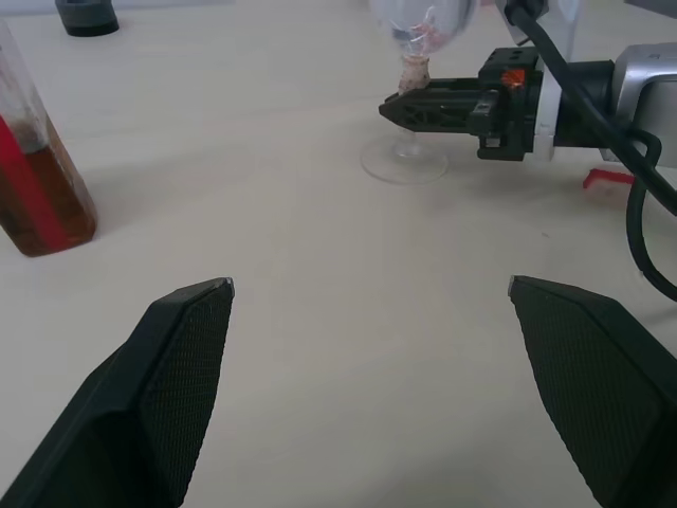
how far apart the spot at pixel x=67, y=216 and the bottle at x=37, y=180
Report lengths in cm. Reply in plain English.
About 2.6 cm.
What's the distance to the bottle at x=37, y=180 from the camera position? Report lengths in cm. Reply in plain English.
The camera is 22.1 cm from the bottle at x=37, y=180.
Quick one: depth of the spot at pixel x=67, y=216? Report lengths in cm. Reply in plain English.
23.9 cm from the camera.
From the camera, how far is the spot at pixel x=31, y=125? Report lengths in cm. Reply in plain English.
20.7 cm.
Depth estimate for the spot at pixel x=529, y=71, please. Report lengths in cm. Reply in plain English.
The spot at pixel x=529, y=71 sits about 23.0 cm away.
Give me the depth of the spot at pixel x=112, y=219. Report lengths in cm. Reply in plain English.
Estimated at 26.6 cm.
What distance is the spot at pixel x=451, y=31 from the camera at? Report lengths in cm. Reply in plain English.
About 23.5 cm from the camera.
